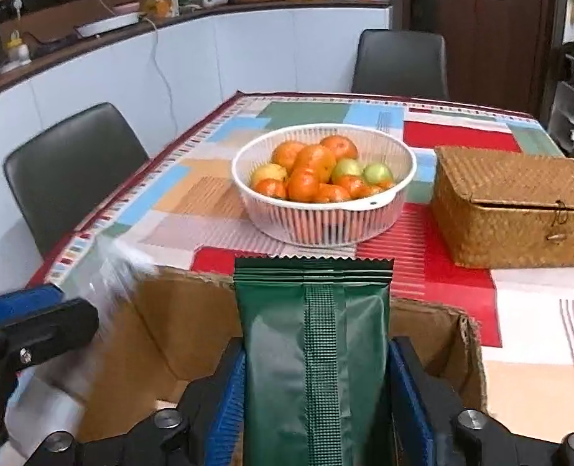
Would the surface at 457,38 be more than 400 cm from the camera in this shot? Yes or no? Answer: No.
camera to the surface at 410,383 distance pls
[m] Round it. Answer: 0.09 m from the camera.
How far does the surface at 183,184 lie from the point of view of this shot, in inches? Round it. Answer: Maybe 25 in.
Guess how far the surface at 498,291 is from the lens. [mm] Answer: That's 384 mm.
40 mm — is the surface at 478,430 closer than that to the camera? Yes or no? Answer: No.
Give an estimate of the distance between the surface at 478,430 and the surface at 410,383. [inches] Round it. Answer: roughly 1 in
